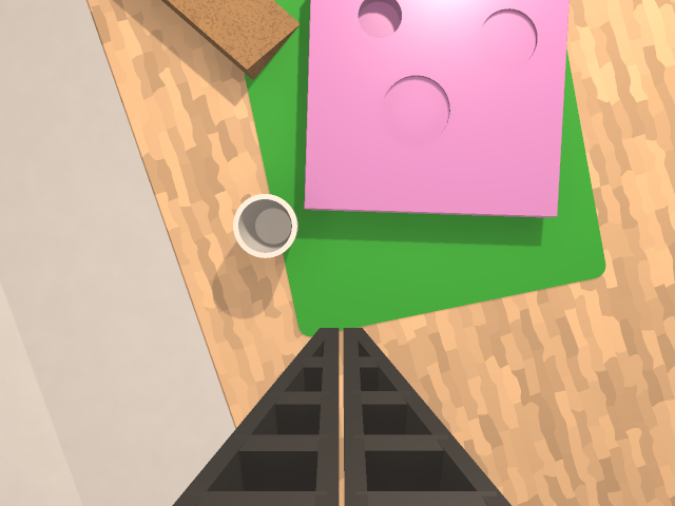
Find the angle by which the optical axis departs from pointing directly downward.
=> 3 degrees
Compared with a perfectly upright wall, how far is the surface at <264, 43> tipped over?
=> 65 degrees
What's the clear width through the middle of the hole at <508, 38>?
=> 0.05 metres
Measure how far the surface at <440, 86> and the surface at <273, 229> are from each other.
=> 0.18 metres
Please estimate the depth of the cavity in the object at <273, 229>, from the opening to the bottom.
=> 0.05 metres
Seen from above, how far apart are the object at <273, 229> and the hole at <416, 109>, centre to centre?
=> 0.15 metres
